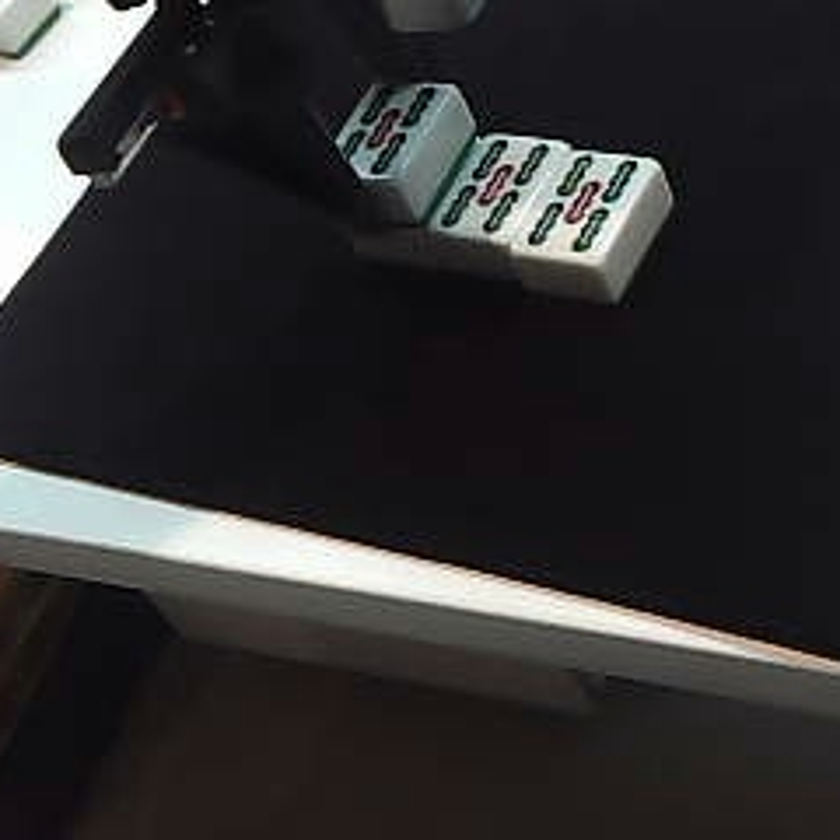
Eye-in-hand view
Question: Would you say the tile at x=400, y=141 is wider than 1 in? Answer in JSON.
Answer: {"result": true}

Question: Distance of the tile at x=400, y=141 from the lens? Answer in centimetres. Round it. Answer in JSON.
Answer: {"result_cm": 49}

